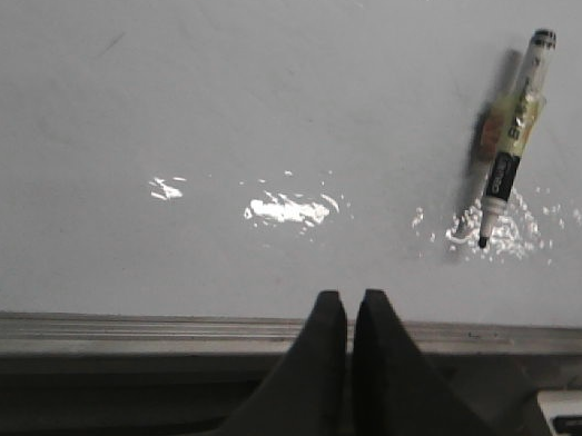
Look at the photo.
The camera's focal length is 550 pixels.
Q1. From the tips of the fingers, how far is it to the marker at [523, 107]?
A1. Approx. 23.1 cm.

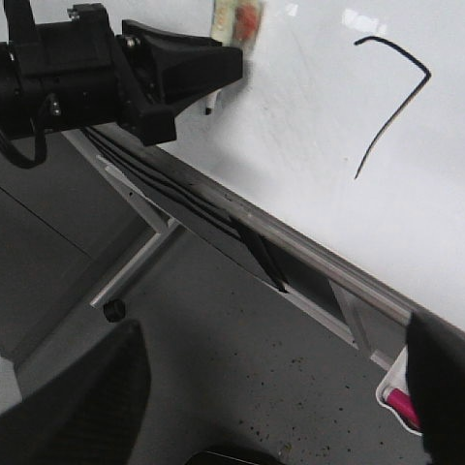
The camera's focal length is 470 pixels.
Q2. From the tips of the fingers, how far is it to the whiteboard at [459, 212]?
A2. Approx. 18.8 cm.

